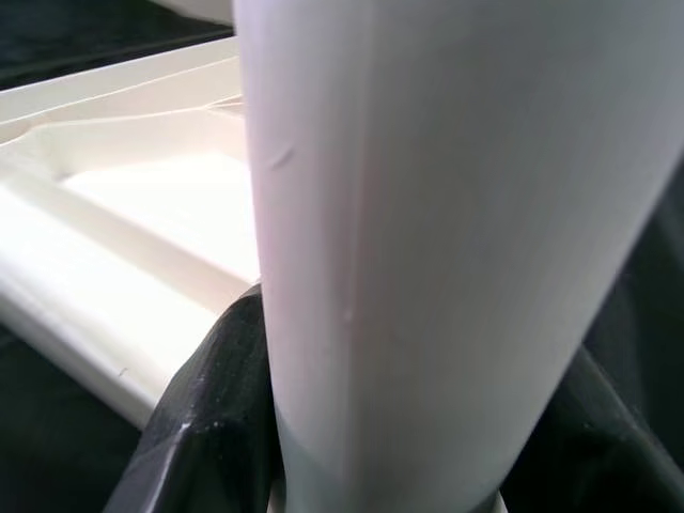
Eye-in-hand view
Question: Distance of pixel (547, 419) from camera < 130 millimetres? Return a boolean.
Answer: true

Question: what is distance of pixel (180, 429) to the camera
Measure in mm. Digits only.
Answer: 54

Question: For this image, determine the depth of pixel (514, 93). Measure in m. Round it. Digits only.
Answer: 0.04

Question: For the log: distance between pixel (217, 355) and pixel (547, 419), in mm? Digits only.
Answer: 46

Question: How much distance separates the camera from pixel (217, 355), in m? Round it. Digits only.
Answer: 0.06

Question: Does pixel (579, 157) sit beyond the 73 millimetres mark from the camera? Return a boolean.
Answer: false

